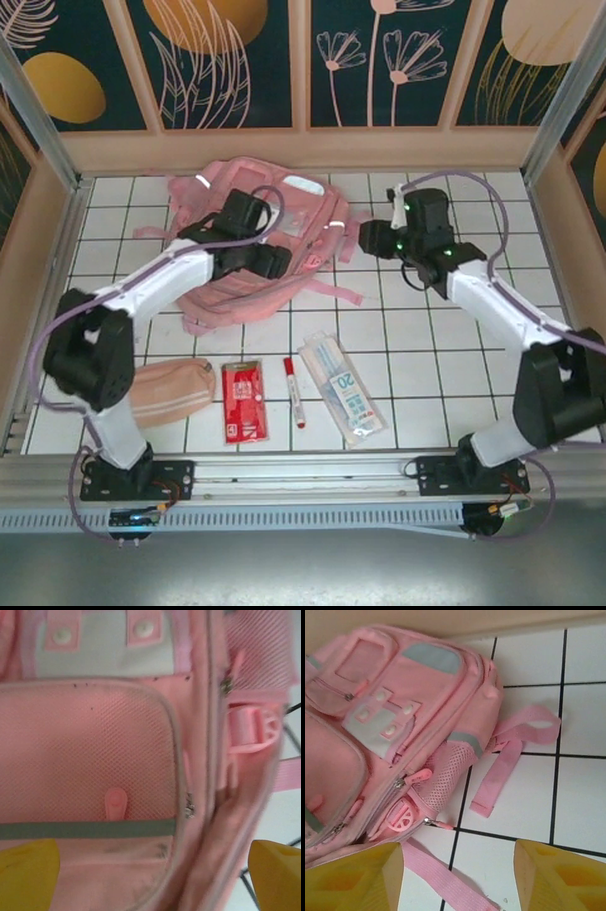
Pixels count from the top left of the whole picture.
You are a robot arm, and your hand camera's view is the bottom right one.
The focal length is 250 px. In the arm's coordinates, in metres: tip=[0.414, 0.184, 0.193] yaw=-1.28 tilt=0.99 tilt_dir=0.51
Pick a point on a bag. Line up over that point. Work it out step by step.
Bag: pixel (376, 729)
Spot straight below the gripper: (514, 878)
Gap right in the picture: about -0.139 m
Gap up in the picture: about 0.169 m
Picture right, in the arm's axes = (cos(yaw), sin(yaw)) = (cos(-1.28), sin(-1.28)) = (0.287, -0.958)
Picture up, in the arm's axes = (-sin(yaw), cos(yaw)) = (0.958, 0.287)
Move = gap right * picture right + gap up * picture up = -0.139 * (0.287, -0.958) + 0.169 * (0.958, 0.287) = (0.122, 0.182) m
Goal = tip + move = (0.414, 0.184) + (0.122, 0.182) = (0.536, 0.366) m
Distance to move = sqrt(0.122^2 + 0.182^2) = 0.219 m
Lined up to begin with (within 0.02 m)? 0.219 >= 0.02, so no
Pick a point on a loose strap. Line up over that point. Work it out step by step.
Loose strap: pixel (439, 873)
Spot straight below the gripper: (514, 878)
Gap right in the picture: about -0.079 m
Gap up in the picture: about 0.007 m
Picture right, in the arm's axes = (cos(yaw), sin(yaw)) = (cos(-1.28), sin(-1.28)) = (0.287, -0.958)
Picture up, in the arm's axes = (-sin(yaw), cos(yaw)) = (0.958, 0.287)
Move = gap right * picture right + gap up * picture up = -0.079 * (0.287, -0.958) + 0.007 * (0.958, 0.287) = (-0.016, 0.078) m
Goal = tip + move = (0.414, 0.184) + (-0.016, 0.078) = (0.398, 0.262) m
Distance to move = sqrt((-0.016)^2 + 0.078^2) = 0.080 m
Lined up to begin with (within 0.02 m)? 0.080 >= 0.02, so no
